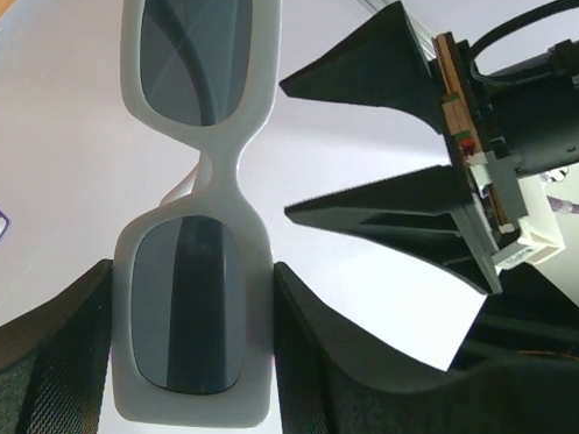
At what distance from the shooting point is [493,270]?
0.874ft

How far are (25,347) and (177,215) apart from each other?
0.062 meters

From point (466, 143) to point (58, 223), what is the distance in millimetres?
610

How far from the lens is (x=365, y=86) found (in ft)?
0.999

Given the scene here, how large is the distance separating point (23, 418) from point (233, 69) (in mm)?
99

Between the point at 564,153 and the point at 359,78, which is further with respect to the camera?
the point at 359,78

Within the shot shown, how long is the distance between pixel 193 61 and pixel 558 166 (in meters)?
0.209

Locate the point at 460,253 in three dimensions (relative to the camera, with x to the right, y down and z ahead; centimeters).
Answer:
(8.3, 1.8, 26.3)

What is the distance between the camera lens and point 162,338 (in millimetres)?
134

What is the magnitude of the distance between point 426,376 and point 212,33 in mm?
103

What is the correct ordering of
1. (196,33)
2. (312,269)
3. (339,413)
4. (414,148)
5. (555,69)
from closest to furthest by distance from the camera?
(339,413)
(196,33)
(555,69)
(312,269)
(414,148)

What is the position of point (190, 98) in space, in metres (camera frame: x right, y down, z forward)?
(-0.027, -0.032, 0.134)

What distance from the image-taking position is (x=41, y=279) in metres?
0.672

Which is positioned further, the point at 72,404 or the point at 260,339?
the point at 260,339

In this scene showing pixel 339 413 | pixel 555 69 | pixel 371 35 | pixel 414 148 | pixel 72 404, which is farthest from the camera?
pixel 414 148

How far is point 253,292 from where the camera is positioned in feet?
0.448

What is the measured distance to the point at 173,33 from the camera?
0.132 m

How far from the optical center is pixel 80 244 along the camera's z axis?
697 millimetres

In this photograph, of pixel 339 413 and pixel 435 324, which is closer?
pixel 339 413

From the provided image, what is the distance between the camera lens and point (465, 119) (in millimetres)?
233

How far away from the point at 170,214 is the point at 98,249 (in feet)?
2.064

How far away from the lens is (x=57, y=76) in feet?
2.228

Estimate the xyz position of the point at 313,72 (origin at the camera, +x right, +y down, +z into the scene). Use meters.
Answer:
(0.013, -0.084, 0.293)
